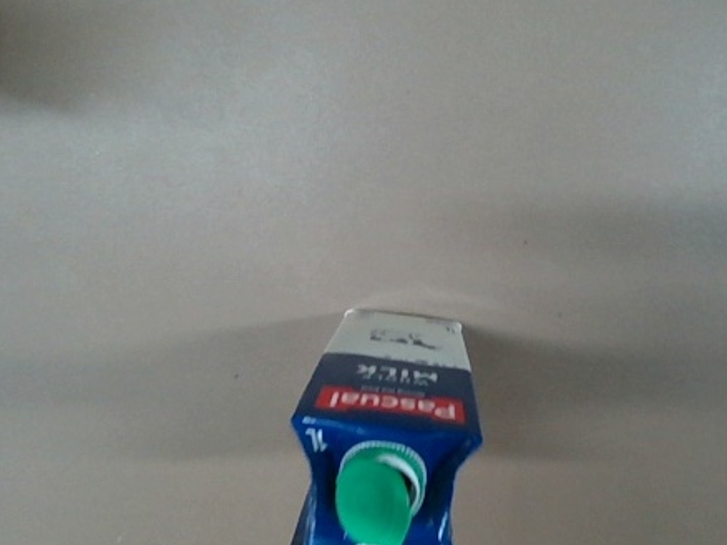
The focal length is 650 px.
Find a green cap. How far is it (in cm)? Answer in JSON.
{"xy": [377, 504], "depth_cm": 22.0}
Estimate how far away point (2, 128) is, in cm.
39.1
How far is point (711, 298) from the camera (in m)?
0.41
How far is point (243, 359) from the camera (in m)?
0.43
